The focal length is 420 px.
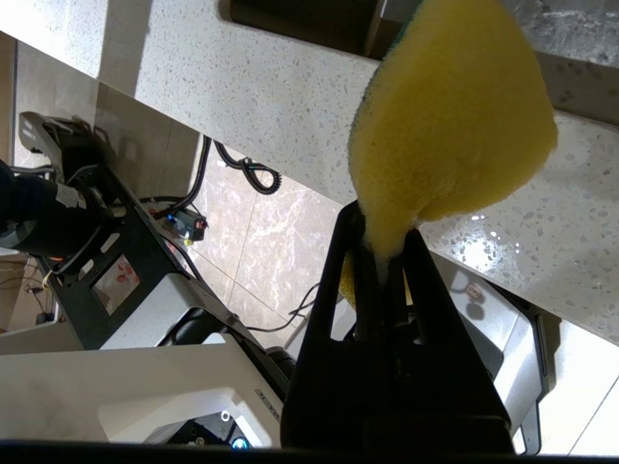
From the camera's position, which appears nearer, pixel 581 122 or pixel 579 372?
pixel 581 122

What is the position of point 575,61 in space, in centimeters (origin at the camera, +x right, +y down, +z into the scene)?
(25.3, -16.3, 38.3)

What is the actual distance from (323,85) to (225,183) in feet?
4.59

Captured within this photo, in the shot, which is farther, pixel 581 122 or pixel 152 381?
pixel 152 381

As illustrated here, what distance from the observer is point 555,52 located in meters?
0.39

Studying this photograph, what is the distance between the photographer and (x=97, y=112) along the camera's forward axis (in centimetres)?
224.9

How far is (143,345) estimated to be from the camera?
46.1cm

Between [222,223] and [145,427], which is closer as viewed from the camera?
[145,427]

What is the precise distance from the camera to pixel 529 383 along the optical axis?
81.7 cm

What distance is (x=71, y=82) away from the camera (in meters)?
2.40

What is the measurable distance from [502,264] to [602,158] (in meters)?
0.08

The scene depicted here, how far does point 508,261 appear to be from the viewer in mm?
241

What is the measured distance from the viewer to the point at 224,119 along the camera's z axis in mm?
399

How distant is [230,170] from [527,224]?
1.51 m

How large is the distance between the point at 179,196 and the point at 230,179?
1.109ft

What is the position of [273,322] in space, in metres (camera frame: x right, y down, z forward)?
(-0.137, 0.343, 1.597)

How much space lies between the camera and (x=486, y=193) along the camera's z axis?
11.6cm
